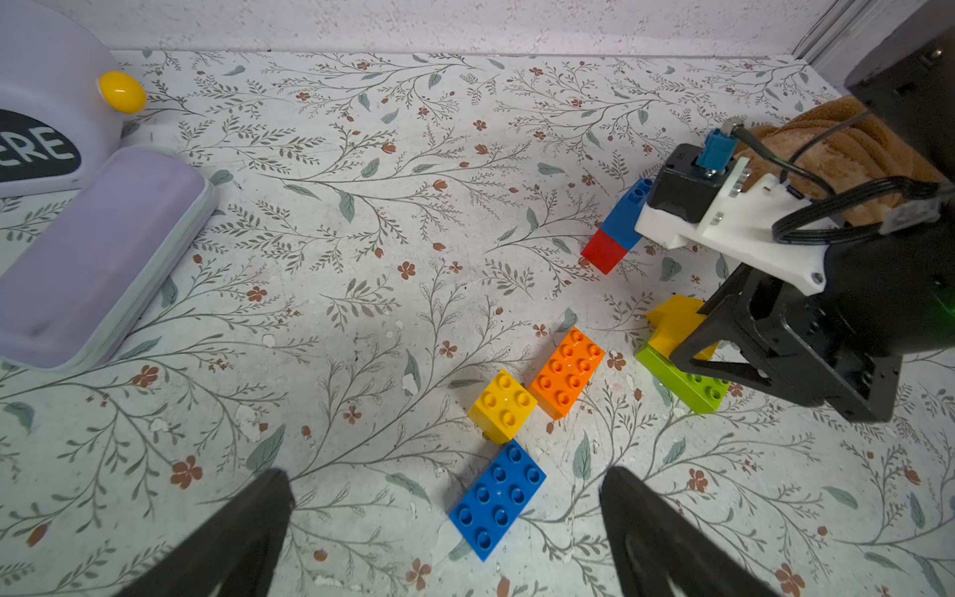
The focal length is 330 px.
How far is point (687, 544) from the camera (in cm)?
6.5
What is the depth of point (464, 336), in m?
0.28
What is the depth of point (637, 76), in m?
0.48
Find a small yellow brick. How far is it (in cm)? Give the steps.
Location: (502, 406)
Endpoints: (482, 393), (522, 425)
Span in pixels = √((522 - 482)² + (425 - 393)²) = 51 px
Real span ≈ 3.2 cm
Depth = focal length · real span / span in pixels = 330 · 3.2 / 51 = 20.7 cm
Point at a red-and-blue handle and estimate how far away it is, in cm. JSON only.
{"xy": [618, 233], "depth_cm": 28.7}
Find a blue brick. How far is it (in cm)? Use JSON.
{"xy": [496, 499], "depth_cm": 21.4}
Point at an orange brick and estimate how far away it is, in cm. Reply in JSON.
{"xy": [566, 372], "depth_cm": 25.4}
